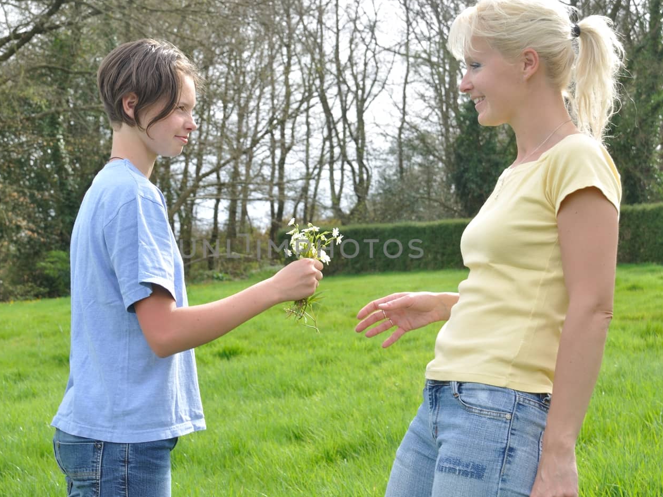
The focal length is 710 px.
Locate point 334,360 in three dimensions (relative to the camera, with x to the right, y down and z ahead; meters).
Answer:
(0.02, 1.08, 6.94)

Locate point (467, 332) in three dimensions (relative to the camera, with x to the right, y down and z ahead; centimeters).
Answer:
(35, 22, 186)

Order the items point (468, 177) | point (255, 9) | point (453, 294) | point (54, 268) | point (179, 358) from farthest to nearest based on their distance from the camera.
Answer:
1. point (468, 177)
2. point (54, 268)
3. point (255, 9)
4. point (453, 294)
5. point (179, 358)

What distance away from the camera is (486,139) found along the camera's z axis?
25716 millimetres

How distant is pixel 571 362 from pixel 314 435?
2923 mm

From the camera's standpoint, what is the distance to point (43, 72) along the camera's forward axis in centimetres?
1869

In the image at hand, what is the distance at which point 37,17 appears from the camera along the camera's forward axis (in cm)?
1605

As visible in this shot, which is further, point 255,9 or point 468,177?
point 468,177

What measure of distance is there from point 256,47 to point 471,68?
67.0 ft

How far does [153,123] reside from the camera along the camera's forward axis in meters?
1.99

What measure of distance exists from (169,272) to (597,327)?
1.06m

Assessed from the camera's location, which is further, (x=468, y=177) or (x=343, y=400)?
(x=468, y=177)

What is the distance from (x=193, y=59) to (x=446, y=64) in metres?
13.2

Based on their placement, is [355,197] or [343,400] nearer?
[343,400]

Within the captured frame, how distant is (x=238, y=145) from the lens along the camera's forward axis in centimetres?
2154

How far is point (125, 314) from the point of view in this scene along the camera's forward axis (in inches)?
74.6

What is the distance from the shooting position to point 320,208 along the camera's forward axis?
2777 centimetres

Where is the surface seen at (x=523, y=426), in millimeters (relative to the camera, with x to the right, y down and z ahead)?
(457, 425, 1728)

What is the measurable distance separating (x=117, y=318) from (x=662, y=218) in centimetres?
1887

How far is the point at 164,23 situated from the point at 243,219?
10.1 meters

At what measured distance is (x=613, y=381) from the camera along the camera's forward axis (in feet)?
16.6

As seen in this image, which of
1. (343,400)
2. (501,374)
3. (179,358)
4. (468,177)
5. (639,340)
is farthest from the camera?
(468,177)

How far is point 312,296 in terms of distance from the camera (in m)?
2.58
